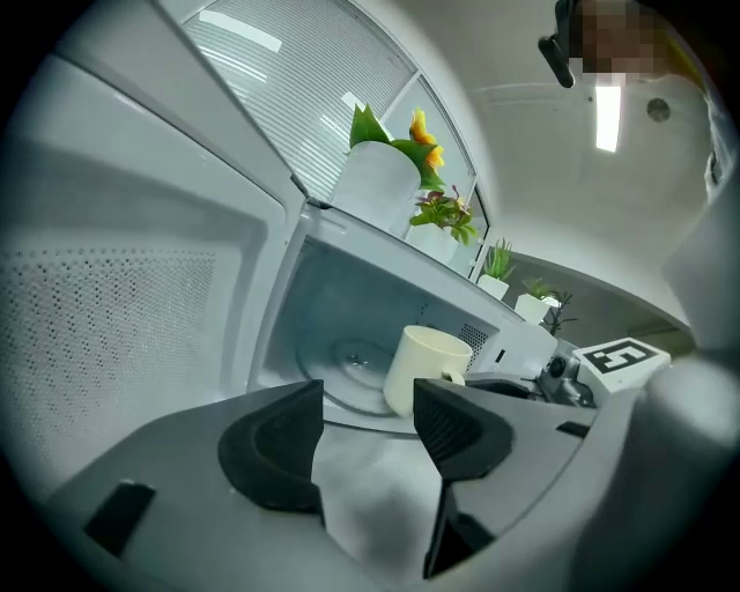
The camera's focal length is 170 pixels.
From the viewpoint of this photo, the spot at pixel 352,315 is 429 mm away.
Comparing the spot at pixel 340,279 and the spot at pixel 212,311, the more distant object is the spot at pixel 340,279.
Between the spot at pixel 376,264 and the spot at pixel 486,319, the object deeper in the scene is the spot at pixel 486,319.
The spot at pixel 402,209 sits 216 mm from the camera.
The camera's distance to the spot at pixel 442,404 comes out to 67 mm.
